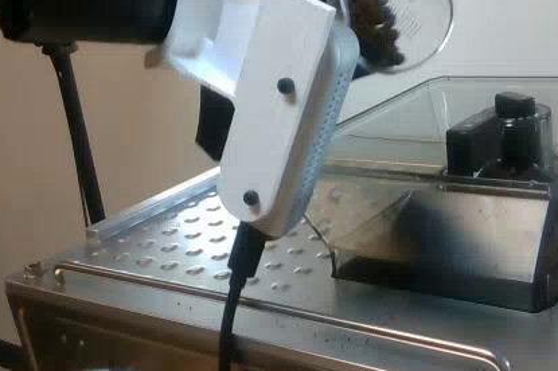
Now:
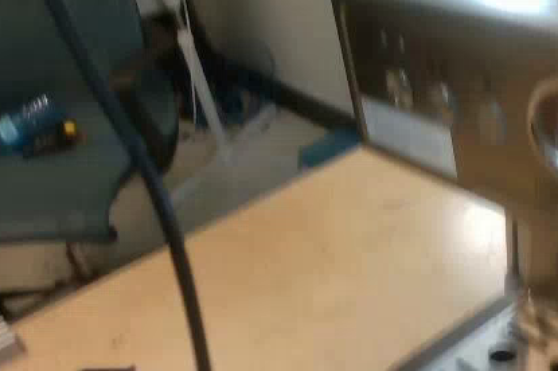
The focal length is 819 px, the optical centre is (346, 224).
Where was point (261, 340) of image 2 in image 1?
out of view
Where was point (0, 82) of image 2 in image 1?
out of view
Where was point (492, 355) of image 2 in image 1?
out of view
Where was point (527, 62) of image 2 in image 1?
[196, 363]
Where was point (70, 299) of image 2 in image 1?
out of view
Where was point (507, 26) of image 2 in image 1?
[175, 332]
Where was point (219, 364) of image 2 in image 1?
out of view
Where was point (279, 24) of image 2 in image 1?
out of view
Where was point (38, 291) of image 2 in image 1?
out of view
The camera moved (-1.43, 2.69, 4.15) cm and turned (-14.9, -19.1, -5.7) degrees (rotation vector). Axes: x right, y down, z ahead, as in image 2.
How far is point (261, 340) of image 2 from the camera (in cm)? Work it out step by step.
Same point in image 1: out of view, so can't triangulate
Depth by eye: about 67.7 cm
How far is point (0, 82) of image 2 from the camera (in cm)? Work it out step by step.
Same point in image 1: out of view, so can't triangulate
Depth by eye: about 164.8 cm
